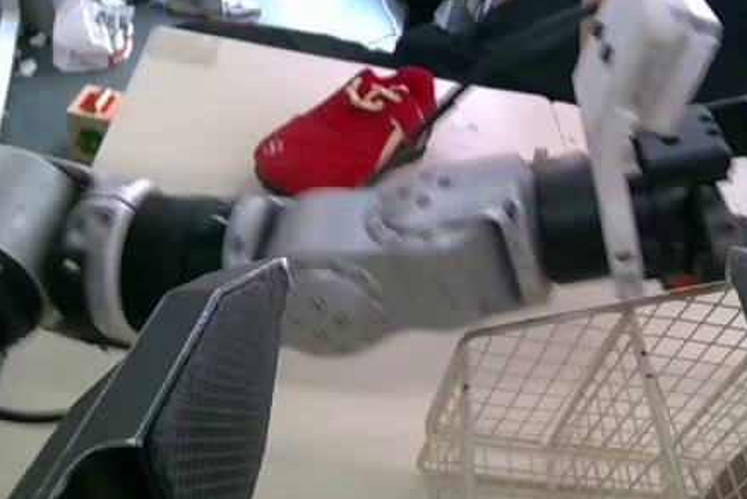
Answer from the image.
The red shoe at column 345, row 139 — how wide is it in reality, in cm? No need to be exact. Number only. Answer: 7
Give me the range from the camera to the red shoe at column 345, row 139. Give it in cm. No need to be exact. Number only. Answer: 50
